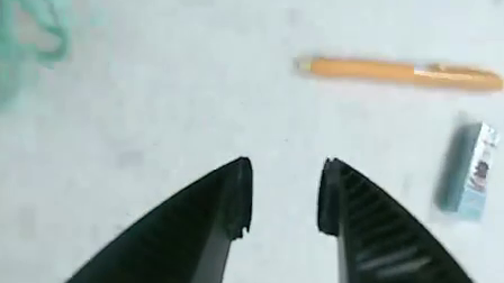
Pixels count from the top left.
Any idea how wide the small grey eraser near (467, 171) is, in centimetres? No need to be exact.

Probably around 3 cm.

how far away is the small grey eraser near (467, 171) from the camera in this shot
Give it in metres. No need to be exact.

0.33 m, roughly.

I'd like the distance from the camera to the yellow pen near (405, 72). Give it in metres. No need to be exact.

It's about 0.33 m away.

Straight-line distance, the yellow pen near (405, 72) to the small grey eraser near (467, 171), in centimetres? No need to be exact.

~7 cm

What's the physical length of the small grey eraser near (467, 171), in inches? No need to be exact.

About 3 in.

